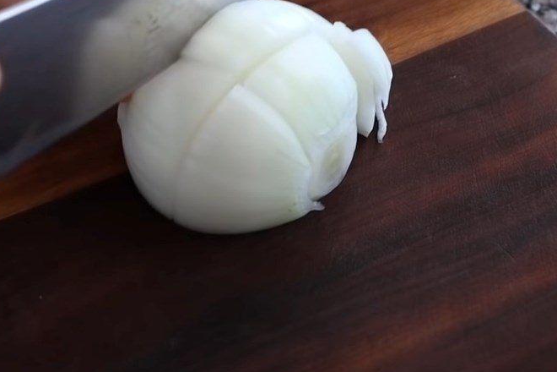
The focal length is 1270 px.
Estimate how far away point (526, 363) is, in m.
0.432
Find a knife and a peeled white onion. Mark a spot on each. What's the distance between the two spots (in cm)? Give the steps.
Knife: at (116, 36), depth ≈ 43.3 cm
Peeled white onion: at (253, 118), depth ≈ 44.7 cm
Gap in the image plane ≈ 5.5 cm
Depth gap = 44.7 − 43.3 = 1.4 cm
Distance = √(gap in the image plane² + depth gap²) = √(5.5² + 1.4²) = 5.7 cm
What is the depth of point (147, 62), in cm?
45.0
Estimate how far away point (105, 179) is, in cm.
49.1
